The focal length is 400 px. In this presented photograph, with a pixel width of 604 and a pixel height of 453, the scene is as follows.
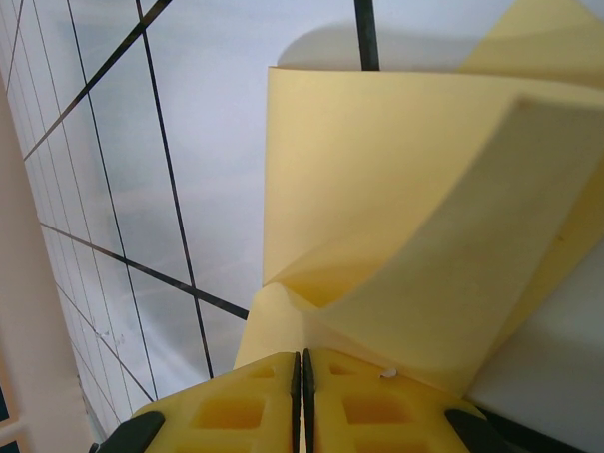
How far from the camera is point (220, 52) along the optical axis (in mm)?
103

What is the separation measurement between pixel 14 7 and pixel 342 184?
1.394ft

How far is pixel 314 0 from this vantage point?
0.242ft

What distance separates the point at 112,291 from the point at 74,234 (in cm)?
11.7

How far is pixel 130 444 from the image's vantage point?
0.181 ft

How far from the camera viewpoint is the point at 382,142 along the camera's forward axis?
2.59 inches

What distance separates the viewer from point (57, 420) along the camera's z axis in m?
0.698

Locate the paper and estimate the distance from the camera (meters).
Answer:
[375, 183], 0.069 meters

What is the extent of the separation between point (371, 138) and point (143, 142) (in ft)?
0.412

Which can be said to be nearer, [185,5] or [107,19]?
[185,5]

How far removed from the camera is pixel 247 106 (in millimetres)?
99

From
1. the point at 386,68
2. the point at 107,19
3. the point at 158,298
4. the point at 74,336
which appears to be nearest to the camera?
the point at 386,68

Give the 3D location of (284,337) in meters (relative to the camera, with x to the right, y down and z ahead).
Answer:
(-0.004, 0.028, 0.098)

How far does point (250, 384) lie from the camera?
72mm

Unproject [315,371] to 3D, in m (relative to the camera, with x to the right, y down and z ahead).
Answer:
(0.003, 0.029, 0.078)

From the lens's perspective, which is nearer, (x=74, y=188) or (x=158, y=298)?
(x=158, y=298)

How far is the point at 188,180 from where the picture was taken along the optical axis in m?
0.136

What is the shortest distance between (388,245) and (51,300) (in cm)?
75.8
